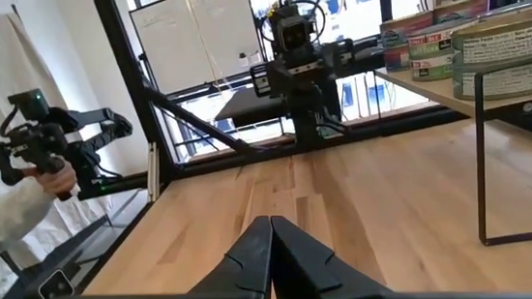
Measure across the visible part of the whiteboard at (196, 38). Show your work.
Physical size ≈ 116.3 cm
Opposite edges: (145, 53), (252, 22)
Size in the image = √((252 − 145)² + (53 − 22)²) = 111 px
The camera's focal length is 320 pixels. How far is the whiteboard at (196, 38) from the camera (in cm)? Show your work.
Distance = focal length × physical size / size in the image = 320 × 116.3 / 111 = 335.3 cm
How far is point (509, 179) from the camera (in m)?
0.419
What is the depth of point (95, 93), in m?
3.147
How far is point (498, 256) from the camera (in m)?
0.310
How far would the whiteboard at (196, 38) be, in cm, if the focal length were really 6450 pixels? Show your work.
Distance = focal length × physical size / size in the image = 6450 × 116.3 / 111 = 6758.0 cm
